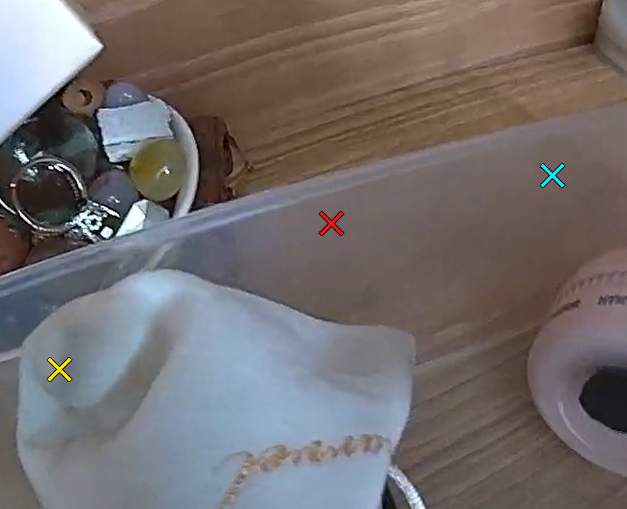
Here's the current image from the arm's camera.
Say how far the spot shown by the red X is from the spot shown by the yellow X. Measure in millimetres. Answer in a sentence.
The distance from the spot shown by the red X to the spot shown by the yellow X is 69 mm.
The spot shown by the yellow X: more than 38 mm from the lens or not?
Yes.
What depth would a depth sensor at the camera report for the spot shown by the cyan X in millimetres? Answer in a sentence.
The spot shown by the cyan X is at a depth of 145 mm.
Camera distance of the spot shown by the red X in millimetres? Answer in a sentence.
Relative to the camera, the spot shown by the red X sits at a depth of 131 mm.
